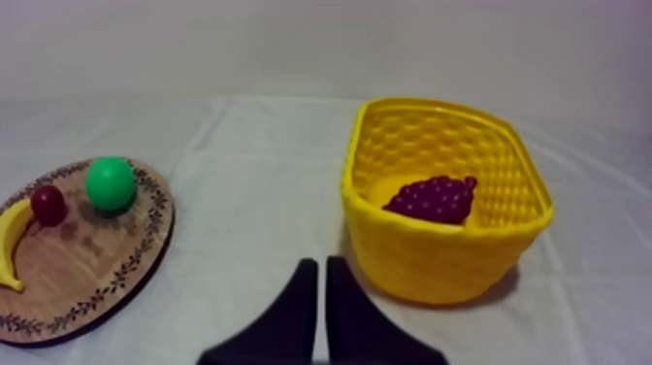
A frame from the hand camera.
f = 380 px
**What's the as-the-crow-flies distance from the point at (393, 250) to the yellow lattice basket at pixel (428, 258)?**
Roughly 2.8 centimeters.

**Tell me the distance from the viewpoint to the yellow lattice basket at pixel (428, 258).**
Roughly 27.6 centimeters.

**Tell me how far into the scene the point at (226, 327) sits, measured from the camera.**
Roughly 30.1 centimeters.

**So how far away from us is the point at (118, 334) in this picture?**
Roughly 28.1 centimeters.

**How far back from the lens is the point at (266, 198)?**
Roughly 44.2 centimeters.

**Which is the closer of the two, the point at (218, 190) or the point at (393, 250)?**
The point at (393, 250).

